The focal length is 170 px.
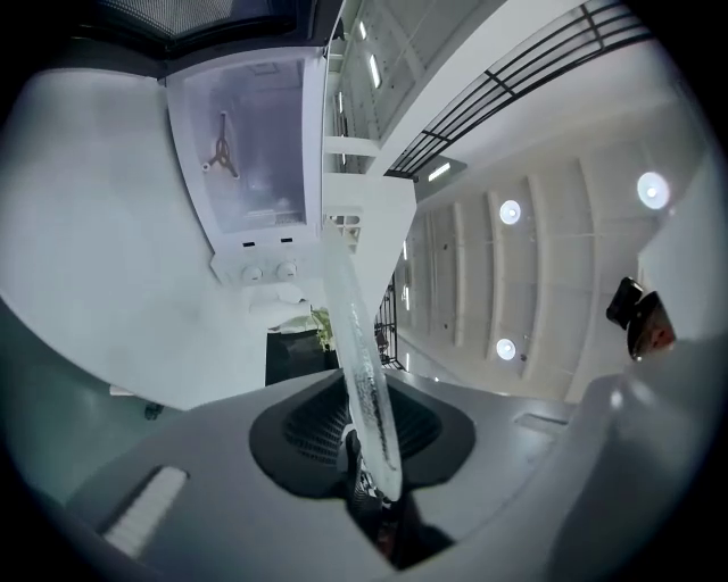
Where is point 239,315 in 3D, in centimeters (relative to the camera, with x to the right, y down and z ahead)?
(-35.3, 7.5, 44.3)

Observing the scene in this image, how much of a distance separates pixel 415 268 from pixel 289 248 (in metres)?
7.683

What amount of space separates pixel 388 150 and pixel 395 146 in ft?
0.594

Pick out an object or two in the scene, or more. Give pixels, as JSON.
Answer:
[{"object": "drive hub", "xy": [224, 154]}]

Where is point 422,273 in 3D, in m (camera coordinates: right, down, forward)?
(2.717, -0.726, 7.179)

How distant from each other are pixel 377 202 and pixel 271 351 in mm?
3719

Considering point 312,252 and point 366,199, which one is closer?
point 312,252

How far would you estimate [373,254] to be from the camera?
385.1 cm

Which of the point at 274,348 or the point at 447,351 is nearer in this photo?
the point at 274,348

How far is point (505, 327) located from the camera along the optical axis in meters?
4.188

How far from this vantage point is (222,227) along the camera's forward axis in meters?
0.270

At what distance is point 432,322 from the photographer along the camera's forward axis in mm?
6905

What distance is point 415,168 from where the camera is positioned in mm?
3750

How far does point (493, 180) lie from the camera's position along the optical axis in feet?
12.060

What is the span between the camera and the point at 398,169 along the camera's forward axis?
3805mm

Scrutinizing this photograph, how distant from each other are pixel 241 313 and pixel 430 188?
6.296 metres

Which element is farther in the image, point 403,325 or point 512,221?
point 403,325

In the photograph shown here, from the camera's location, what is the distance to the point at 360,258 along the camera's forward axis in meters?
3.769
